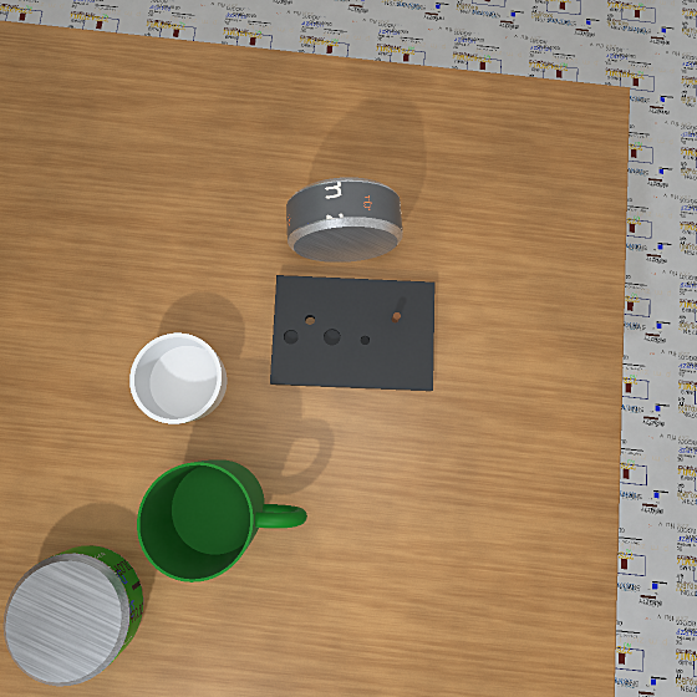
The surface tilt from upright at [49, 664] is 90°.
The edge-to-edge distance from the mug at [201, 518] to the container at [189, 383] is 29 mm.
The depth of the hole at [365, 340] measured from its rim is 6 mm.
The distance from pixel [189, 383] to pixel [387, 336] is 158 mm.
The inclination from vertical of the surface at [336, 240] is 0°.
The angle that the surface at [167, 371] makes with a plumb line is 90°.
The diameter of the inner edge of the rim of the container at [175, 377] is 60 mm.
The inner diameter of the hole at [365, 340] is 7 mm.
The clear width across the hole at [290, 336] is 11 mm.
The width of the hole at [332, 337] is 13 mm.
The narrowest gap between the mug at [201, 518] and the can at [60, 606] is 38 mm.
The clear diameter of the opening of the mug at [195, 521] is 70 mm.
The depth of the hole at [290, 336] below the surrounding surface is 5 mm.
